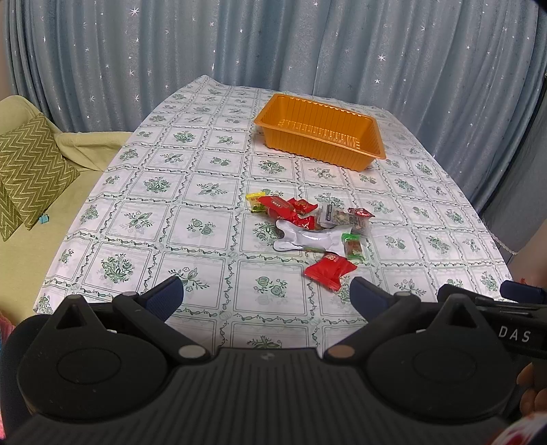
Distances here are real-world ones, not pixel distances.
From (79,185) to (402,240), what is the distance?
118.0 cm

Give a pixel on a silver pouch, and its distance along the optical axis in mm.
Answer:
(304, 239), 343 mm

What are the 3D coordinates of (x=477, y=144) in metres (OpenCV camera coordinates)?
(1.172, -0.399, 1.011)

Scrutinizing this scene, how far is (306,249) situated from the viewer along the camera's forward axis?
348mm

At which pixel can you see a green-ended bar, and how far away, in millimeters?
(352, 246), 345 millimeters

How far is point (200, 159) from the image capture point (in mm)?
485

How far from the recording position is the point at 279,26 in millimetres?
768

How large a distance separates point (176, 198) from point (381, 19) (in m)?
0.957

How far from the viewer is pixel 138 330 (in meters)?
0.071

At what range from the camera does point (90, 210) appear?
353mm

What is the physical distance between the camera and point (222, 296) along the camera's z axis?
11.32 inches

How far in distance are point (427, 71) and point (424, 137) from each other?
331 millimetres

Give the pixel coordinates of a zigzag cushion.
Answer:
(30, 171)

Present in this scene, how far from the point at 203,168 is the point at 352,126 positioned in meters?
0.400

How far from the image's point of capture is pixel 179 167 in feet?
1.510

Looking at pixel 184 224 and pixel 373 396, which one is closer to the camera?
pixel 373 396

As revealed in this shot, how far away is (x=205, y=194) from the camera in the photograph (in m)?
0.412

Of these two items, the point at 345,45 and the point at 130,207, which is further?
the point at 345,45

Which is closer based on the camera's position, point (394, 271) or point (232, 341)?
point (232, 341)

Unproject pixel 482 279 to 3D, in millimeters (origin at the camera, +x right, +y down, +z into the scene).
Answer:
(392, 114, 329)
